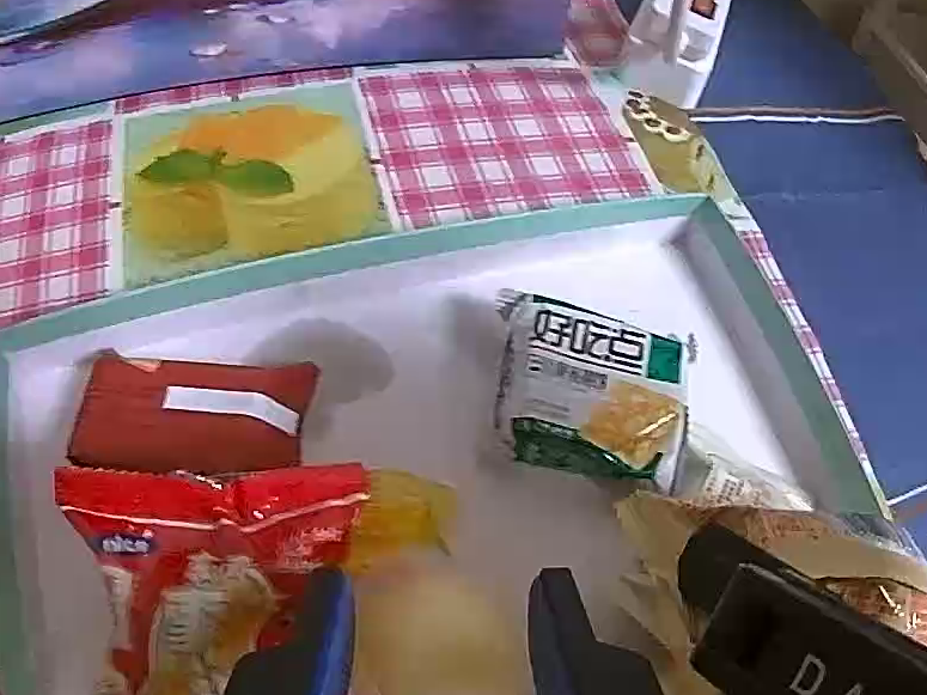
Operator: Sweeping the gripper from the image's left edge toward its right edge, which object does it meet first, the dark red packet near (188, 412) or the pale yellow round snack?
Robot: the dark red packet
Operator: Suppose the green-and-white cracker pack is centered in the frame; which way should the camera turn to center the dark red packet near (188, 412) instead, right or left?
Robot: left
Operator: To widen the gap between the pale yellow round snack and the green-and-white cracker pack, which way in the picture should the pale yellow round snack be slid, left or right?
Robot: left
